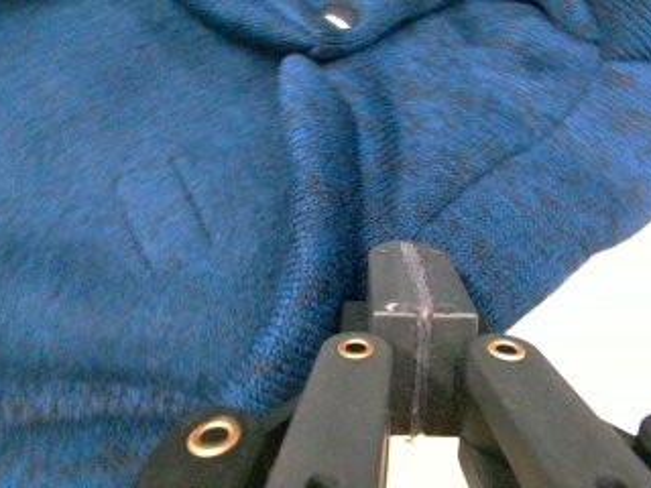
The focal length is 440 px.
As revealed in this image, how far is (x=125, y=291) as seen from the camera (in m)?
0.13

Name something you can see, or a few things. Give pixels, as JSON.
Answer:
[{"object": "fabric", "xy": [182, 204]}]

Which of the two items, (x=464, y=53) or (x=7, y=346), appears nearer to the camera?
(x=7, y=346)

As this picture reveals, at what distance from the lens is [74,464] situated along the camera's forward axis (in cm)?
9.4

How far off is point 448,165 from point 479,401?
0.09 meters

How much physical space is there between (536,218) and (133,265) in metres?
0.12

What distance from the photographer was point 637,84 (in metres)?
0.15

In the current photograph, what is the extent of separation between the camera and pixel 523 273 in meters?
0.11

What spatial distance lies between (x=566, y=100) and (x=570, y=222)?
0.06 metres

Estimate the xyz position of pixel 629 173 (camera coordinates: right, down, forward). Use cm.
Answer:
(9.4, -2.2, 12.9)

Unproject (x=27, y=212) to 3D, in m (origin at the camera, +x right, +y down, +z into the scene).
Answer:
(-0.098, -0.010, 0.153)

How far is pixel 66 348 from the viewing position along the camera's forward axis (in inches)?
4.76

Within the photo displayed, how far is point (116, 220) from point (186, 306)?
0.05m

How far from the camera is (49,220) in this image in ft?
0.50

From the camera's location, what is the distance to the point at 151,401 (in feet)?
0.33

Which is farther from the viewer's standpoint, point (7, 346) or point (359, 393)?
point (7, 346)

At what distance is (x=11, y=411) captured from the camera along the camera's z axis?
10.1 cm

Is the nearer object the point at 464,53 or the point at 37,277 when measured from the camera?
the point at 37,277
